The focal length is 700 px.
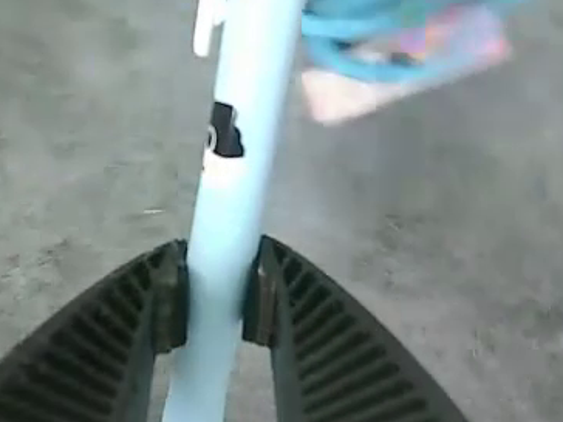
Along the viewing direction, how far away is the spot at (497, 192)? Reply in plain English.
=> The camera sees the spot at (497, 192) at a depth of 8.8 in.
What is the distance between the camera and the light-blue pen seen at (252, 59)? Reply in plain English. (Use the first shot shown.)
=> Along the camera's viewing axis, the light-blue pen seen at (252, 59) is 4.2 in out.
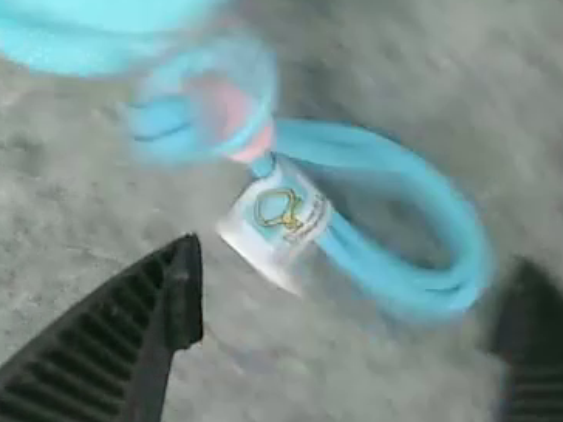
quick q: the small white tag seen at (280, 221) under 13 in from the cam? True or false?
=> True
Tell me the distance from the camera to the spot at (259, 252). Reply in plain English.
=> The camera is separated from the spot at (259, 252) by 7.8 in.
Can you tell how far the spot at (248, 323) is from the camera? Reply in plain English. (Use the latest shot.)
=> The camera sees the spot at (248, 323) at a depth of 8.0 in.
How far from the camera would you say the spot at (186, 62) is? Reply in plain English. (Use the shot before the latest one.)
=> The spot at (186, 62) is at a depth of 7.9 in.
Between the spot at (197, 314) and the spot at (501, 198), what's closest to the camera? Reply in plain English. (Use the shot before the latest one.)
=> Of the spot at (197, 314) and the spot at (501, 198), the one in front from the camera's view is the spot at (197, 314).
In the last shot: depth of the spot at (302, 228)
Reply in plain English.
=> The camera is separated from the spot at (302, 228) by 7.7 in.
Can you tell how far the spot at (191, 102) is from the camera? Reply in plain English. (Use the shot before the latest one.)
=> The camera is separated from the spot at (191, 102) by 8.0 in.
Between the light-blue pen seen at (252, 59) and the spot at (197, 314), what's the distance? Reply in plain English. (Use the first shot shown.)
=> As the crow flies, the light-blue pen seen at (252, 59) to the spot at (197, 314) is 1.9 in.
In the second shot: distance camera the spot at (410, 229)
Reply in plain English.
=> The depth of the spot at (410, 229) is 8.0 in.
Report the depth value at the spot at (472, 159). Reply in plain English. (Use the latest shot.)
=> The range from the camera to the spot at (472, 159) is 7.9 in.
